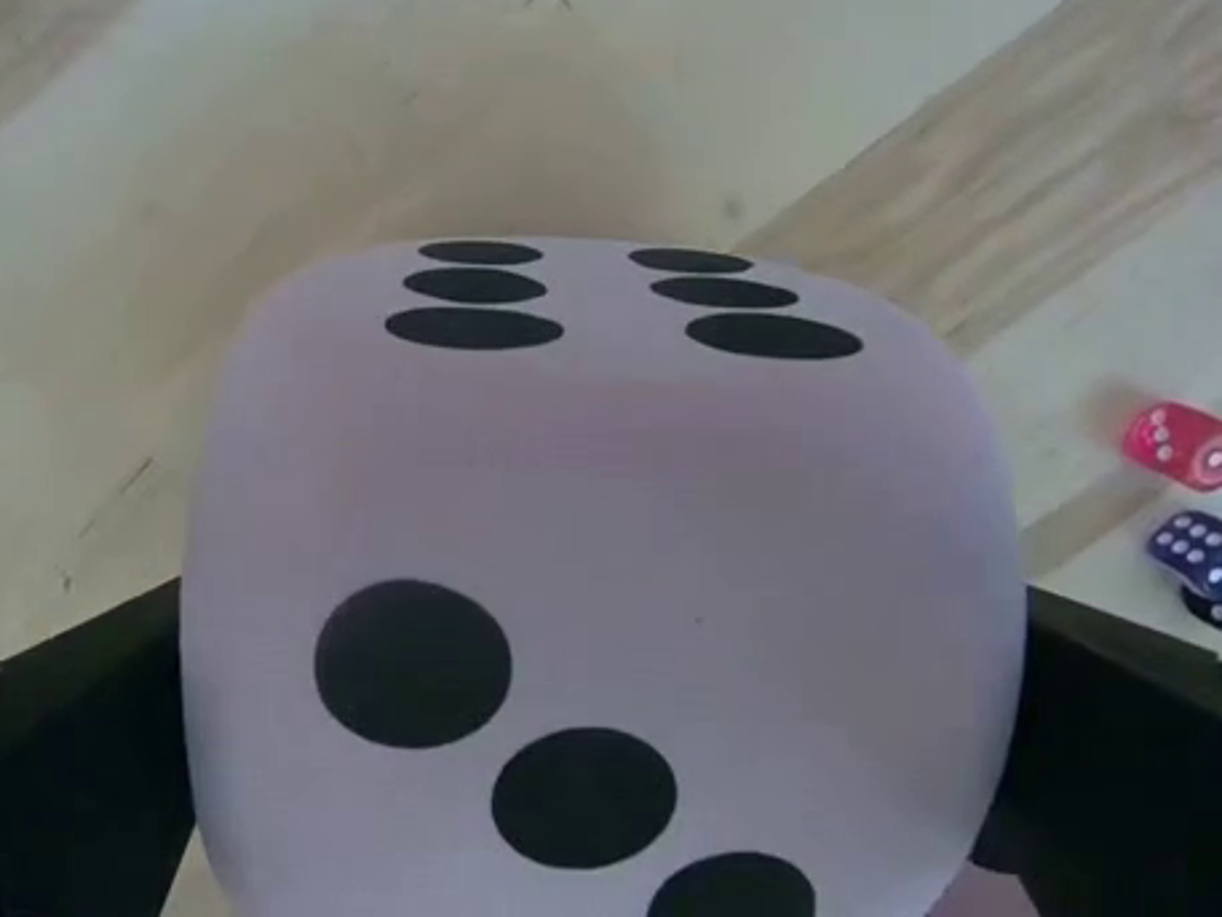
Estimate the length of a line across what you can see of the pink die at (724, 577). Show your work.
Real span ≈ 7.4 cm
Edge pixels: (183, 577), (1020, 577)
Apparent span = 1020 - 183 = 837 px
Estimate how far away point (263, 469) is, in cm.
7.2
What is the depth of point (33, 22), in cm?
12.4
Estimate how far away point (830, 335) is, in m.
0.084
